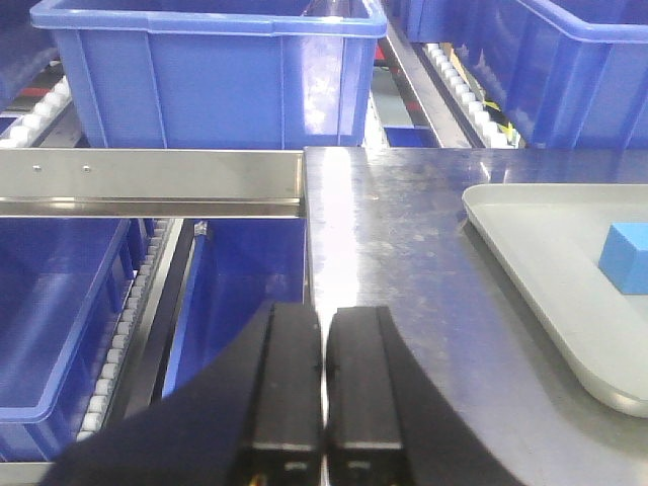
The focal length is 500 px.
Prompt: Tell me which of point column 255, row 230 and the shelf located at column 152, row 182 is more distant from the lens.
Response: point column 255, row 230

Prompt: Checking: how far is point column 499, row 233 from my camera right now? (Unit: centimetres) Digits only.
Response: 40.0

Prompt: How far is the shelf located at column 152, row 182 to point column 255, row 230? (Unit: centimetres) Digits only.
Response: 52.6

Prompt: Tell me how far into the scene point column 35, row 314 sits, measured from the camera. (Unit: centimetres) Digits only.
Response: 104.8

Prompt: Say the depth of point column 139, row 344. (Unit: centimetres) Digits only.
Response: 104.4

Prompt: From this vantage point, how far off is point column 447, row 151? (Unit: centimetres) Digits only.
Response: 56.1

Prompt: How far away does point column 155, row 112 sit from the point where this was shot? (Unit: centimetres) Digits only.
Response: 55.2

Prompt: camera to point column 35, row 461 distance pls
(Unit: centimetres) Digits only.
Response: 80.2

